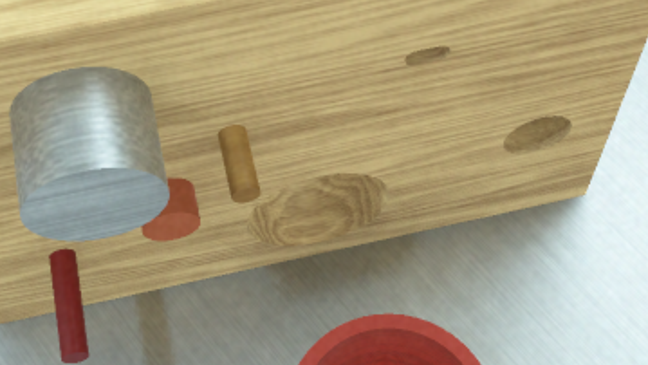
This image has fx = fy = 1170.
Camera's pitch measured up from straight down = 27 degrees
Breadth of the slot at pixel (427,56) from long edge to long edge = 0.6 cm
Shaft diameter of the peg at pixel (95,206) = 2.9 cm
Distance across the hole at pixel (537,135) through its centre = 1.8 cm
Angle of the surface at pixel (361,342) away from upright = 4 degrees
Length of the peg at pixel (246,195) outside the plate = 1.6 cm
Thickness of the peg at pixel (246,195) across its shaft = 0.7 cm
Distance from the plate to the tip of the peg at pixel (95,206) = 2.3 cm
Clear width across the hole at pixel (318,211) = 3.8 cm
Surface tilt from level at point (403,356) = 81 degrees
